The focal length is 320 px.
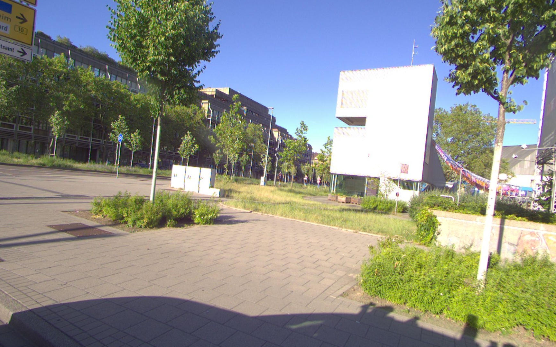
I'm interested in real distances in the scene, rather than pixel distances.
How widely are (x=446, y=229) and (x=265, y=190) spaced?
2170 cm

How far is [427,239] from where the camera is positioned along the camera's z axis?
26.2 ft

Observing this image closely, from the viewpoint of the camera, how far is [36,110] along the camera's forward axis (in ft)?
187

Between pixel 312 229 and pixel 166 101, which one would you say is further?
pixel 312 229

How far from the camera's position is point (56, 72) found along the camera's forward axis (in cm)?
5100

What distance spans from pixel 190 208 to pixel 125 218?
1.48 metres

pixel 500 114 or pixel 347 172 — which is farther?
pixel 347 172

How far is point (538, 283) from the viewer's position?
3.94 m

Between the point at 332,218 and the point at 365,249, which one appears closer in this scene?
the point at 365,249

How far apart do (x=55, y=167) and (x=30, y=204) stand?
71.5 feet

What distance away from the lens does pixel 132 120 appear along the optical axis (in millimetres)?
61115

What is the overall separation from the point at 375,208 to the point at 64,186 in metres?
18.7

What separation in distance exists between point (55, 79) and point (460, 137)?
78.0 meters

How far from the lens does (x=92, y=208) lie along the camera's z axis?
8719 millimetres

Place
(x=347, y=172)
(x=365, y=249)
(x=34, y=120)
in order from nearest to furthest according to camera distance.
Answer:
(x=365, y=249), (x=347, y=172), (x=34, y=120)

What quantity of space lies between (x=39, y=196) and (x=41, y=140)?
195ft

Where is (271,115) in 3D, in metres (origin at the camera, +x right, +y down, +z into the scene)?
(-0.67, -6.17, 35.19)

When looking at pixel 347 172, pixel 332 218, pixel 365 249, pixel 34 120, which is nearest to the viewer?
pixel 365 249

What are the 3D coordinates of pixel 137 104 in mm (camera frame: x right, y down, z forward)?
(-26018, -12256, 59939)

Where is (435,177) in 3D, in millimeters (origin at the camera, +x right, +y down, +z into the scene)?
(20439, 480, 40667)

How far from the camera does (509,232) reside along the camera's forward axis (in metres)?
7.20

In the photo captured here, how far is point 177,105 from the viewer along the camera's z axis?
828 cm

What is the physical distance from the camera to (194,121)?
80.2 meters
